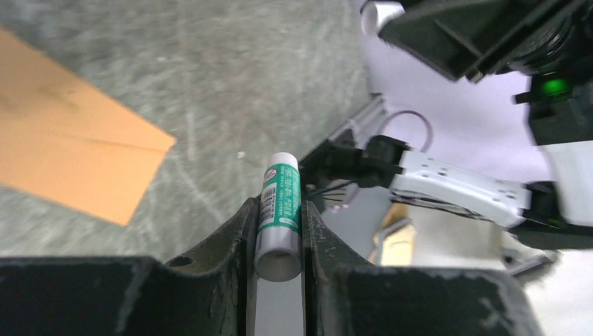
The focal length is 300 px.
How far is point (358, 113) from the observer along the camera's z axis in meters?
0.702

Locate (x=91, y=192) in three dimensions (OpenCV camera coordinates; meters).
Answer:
(-0.201, 0.022, 0.293)

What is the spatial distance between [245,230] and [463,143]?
74.9 cm

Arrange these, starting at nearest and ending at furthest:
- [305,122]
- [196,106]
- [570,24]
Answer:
[570,24]
[196,106]
[305,122]

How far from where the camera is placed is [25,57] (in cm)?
24.9

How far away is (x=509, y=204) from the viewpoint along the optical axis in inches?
17.75

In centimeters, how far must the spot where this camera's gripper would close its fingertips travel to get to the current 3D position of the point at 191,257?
7.4

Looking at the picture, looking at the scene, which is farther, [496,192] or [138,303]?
[496,192]

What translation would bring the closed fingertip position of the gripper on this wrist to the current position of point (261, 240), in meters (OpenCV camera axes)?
(-0.008, 0.010, -0.030)

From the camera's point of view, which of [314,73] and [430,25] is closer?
[430,25]

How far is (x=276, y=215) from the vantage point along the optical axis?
0.126 meters

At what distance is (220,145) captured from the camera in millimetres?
412

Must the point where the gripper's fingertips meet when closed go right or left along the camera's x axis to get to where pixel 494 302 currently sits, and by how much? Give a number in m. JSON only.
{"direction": "right", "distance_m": 0.027}

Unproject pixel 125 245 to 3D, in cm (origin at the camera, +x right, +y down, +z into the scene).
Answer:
(-18.4, 8.2, 32.4)

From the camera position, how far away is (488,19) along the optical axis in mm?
192

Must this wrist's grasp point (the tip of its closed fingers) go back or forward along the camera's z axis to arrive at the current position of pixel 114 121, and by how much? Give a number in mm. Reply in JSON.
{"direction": "forward", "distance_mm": 154}

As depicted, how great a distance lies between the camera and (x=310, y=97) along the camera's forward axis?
0.558 metres

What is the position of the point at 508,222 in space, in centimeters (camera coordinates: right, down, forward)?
(32.7, 8.0, 45.9)

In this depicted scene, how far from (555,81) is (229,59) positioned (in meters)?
0.362

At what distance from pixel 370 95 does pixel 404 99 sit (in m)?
0.084

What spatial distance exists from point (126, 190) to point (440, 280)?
0.346m

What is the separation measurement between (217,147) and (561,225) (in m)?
0.490

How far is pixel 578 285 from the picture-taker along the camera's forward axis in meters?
0.940

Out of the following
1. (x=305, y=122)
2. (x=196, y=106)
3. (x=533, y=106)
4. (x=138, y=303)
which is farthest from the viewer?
(x=305, y=122)

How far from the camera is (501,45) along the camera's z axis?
20.8cm

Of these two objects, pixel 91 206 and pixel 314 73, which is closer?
pixel 91 206

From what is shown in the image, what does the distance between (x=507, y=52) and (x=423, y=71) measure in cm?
53.7
